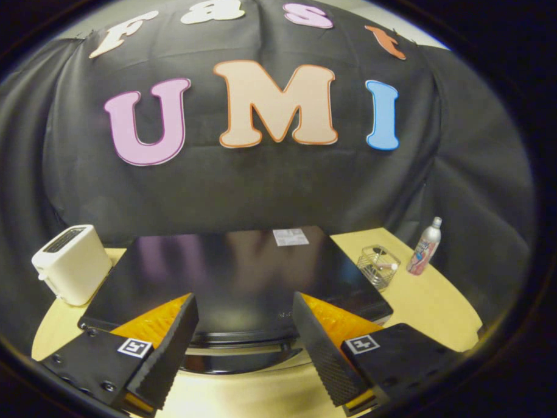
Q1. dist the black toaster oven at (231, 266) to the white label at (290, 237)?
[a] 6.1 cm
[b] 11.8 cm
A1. [b] 11.8 cm

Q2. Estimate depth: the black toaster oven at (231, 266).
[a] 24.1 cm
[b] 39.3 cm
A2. [a] 24.1 cm

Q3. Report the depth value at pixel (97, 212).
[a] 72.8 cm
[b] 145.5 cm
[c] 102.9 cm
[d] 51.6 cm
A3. [d] 51.6 cm

